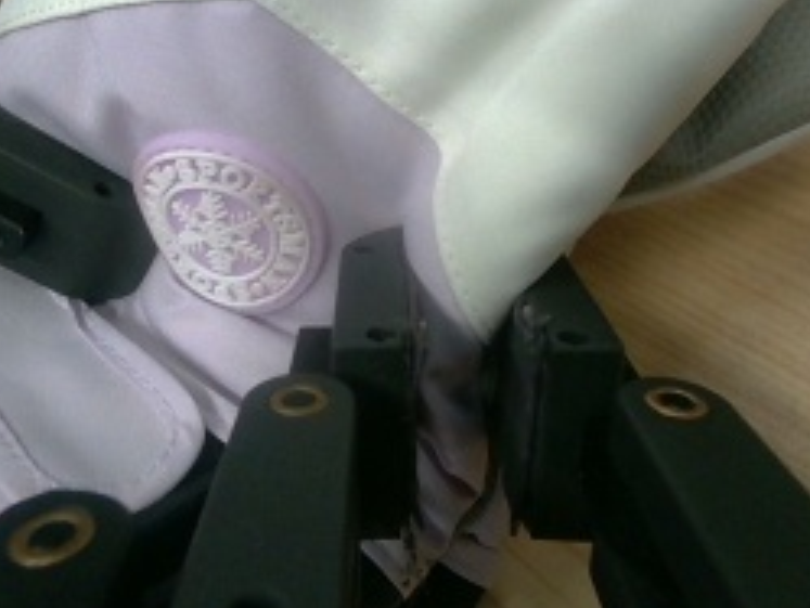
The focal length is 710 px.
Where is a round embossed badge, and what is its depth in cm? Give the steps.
Position in the image: (232, 212)
Endpoints: (141, 156), (307, 280)
Apparent size = √((307 − 141)² + (280 − 156)²) = 207 px
True size ≈ 2.7 cm
Distance from the camera = focal length × true size ÷ apparent size = 710 × 2.7 ÷ 207 = 9.3 cm
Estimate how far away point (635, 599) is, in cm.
6.9
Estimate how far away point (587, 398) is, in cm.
7.7
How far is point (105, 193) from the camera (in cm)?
9.6
